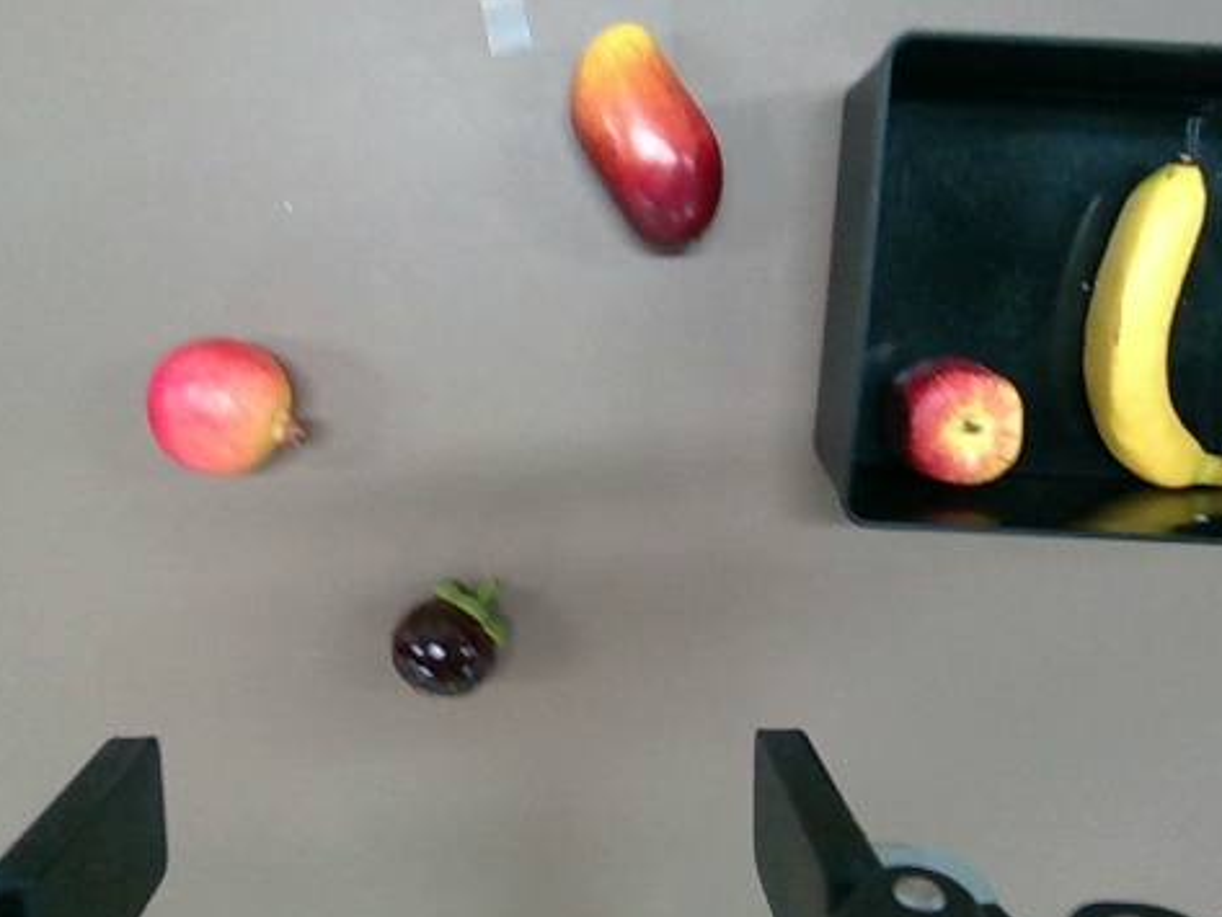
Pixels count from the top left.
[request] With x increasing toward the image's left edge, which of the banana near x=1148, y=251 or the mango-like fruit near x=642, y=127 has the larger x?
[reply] the mango-like fruit
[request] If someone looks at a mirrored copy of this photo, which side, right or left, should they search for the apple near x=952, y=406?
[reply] left
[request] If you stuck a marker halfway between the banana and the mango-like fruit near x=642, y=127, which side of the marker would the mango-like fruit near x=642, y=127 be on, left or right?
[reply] left
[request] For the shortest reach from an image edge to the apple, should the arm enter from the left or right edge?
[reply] right
